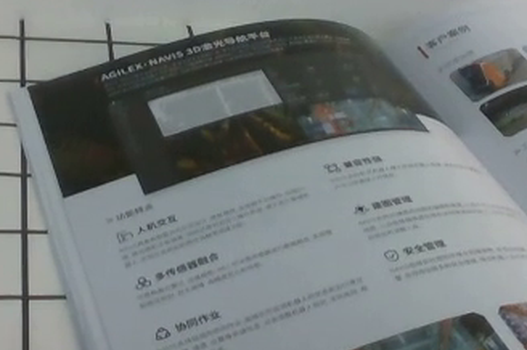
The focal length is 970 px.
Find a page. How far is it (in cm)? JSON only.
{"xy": [310, 293], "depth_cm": 37.4}
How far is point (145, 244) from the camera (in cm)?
40.6
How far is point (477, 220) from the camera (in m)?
0.406
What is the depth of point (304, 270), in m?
0.383
